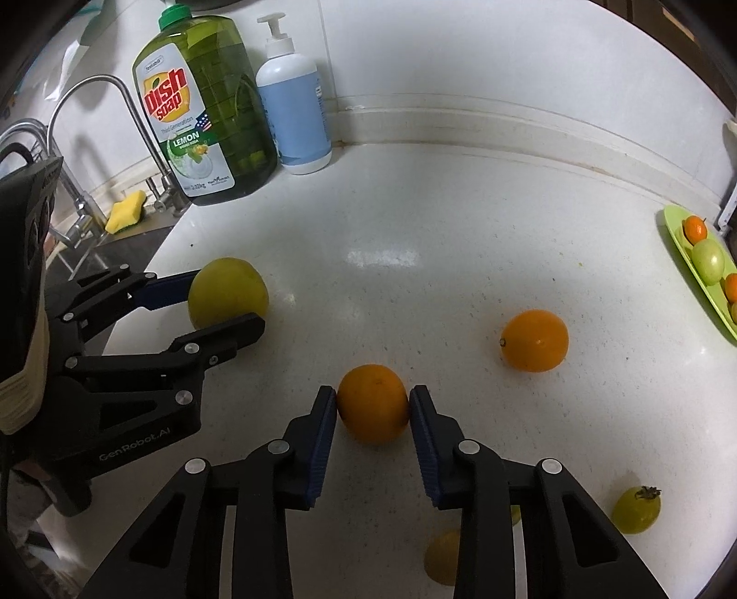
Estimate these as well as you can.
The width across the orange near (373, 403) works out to 3.0 cm.
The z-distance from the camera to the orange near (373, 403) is 11.1 cm.
